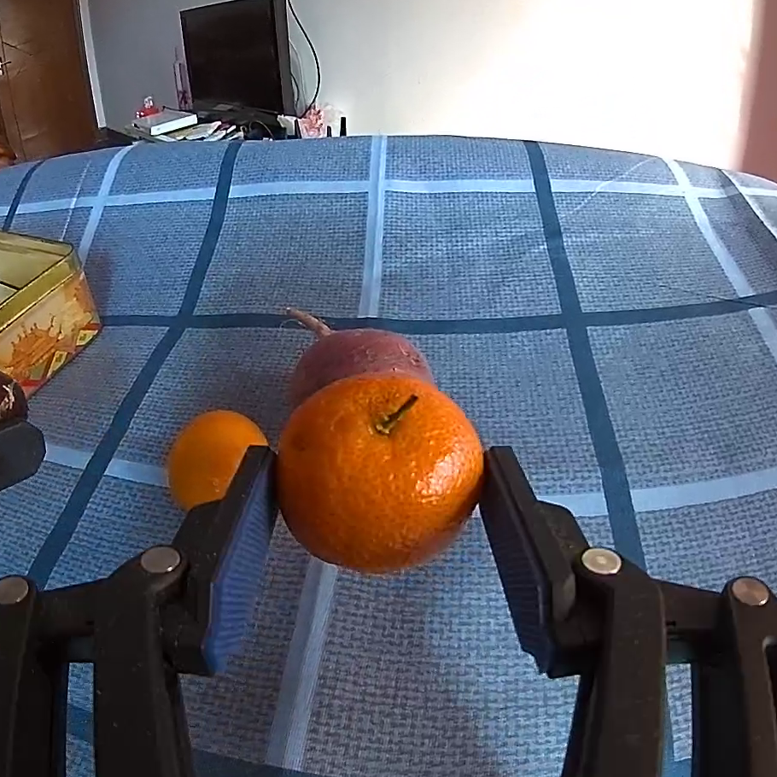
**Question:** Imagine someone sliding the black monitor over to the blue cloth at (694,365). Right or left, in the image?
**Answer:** right

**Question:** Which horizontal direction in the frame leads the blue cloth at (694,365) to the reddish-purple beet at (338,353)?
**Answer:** left

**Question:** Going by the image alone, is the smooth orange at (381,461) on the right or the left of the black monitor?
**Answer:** right

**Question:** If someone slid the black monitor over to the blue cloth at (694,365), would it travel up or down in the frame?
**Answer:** down

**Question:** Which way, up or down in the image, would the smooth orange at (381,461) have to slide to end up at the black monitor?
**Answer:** up

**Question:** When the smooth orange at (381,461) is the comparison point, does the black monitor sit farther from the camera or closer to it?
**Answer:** farther

